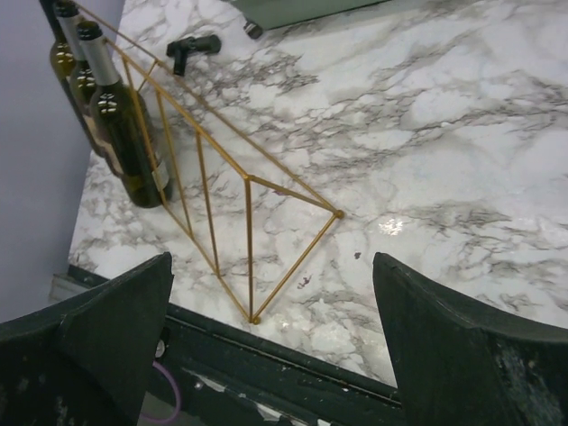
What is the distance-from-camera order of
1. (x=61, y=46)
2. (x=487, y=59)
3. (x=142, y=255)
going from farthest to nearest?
(x=142, y=255), (x=61, y=46), (x=487, y=59)

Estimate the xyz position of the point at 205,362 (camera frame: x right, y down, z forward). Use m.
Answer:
(-0.121, 0.230, 0.540)

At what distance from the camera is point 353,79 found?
48.2 cm

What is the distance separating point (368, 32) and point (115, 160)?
0.405m

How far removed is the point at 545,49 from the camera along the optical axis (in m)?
0.371

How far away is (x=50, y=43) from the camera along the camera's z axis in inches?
28.83

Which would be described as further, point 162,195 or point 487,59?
point 162,195

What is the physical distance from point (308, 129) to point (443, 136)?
181 millimetres

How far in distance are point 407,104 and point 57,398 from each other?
45.2cm

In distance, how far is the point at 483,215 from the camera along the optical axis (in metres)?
0.377

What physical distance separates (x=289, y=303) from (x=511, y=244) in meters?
0.273

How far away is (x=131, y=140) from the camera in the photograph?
50.2 cm

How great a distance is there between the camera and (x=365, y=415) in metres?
0.409

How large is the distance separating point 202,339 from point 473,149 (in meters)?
0.462

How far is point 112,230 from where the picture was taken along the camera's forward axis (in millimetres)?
708

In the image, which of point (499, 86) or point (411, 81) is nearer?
point (499, 86)

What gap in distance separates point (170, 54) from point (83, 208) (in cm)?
38.3

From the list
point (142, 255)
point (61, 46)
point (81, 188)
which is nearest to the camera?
point (61, 46)

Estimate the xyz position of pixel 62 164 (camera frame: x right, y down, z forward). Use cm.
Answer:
(-48.6, -10.7, 77.1)

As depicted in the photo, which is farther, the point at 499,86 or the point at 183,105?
the point at 183,105

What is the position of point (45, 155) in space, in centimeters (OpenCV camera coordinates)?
(-50.5, -12.2, 74.2)

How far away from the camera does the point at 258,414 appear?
47.8 cm

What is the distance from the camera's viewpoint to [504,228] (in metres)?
0.366
